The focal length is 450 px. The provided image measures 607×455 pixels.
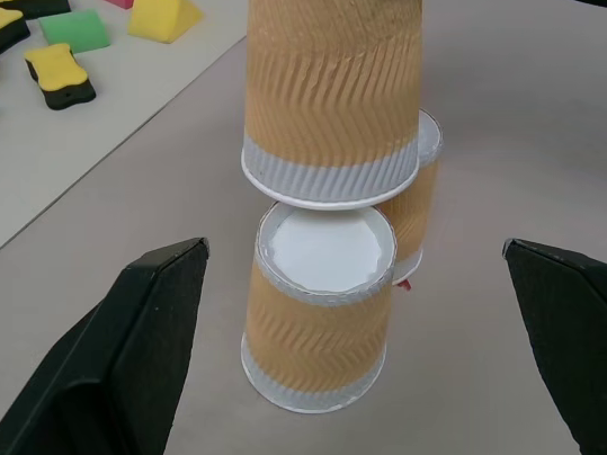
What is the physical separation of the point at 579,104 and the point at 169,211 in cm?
36.5

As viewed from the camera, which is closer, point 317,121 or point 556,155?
point 317,121

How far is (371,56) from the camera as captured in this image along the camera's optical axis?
5.07 inches

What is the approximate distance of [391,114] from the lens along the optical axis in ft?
0.464

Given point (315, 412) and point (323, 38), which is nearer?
point (323, 38)

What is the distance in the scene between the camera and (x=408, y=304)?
0.790ft

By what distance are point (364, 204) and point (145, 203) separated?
18.2 centimetres

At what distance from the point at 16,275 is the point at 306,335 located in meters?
0.180

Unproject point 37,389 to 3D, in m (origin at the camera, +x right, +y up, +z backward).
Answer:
(-0.035, -0.021, -0.059)

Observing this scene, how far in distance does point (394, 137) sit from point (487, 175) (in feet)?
0.645

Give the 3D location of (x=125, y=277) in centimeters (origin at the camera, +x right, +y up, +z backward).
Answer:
(-2.9, -0.8, -7.4)

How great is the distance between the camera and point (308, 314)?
15.6 cm

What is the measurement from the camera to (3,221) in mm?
271

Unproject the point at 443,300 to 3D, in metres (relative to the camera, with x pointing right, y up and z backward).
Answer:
(0.077, -0.041, -0.243)

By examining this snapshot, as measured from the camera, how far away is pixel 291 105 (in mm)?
138

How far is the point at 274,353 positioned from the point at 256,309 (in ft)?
0.065

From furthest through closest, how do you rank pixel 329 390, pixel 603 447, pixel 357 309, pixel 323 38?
pixel 329 390, pixel 357 309, pixel 323 38, pixel 603 447

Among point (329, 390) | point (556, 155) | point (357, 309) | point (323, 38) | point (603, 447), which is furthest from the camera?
point (556, 155)

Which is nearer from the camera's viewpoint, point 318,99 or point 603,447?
point 603,447

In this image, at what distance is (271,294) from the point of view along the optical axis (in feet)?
0.521

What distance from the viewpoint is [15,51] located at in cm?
40.4

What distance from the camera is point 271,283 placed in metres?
0.156

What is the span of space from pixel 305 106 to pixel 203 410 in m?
0.144
